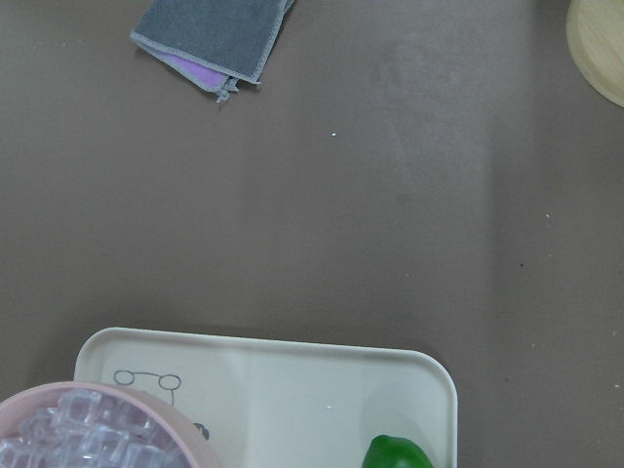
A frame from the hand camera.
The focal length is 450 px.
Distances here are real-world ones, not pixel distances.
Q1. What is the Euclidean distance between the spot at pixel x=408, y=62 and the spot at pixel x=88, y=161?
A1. 12.0 inches.

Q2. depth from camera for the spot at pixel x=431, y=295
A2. 13.9 inches.

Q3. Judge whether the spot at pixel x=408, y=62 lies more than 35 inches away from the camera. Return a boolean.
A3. False

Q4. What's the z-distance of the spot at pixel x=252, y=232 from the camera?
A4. 15.2 inches.

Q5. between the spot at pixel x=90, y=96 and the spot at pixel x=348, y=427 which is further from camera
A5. The spot at pixel x=90, y=96.

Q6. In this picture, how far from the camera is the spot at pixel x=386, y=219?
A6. 14.5 inches.

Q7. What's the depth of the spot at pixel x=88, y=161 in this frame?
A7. 16.6 inches.

